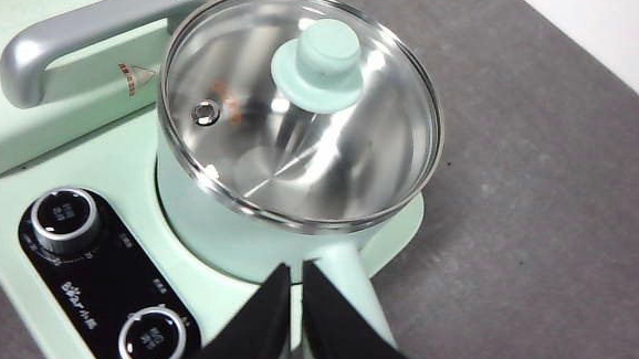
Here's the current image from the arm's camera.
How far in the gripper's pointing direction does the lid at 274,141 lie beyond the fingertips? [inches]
8.4 in

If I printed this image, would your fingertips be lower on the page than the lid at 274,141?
yes

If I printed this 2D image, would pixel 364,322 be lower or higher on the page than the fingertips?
lower

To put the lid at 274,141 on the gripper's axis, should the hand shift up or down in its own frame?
down

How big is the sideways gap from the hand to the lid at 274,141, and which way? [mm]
14 mm left

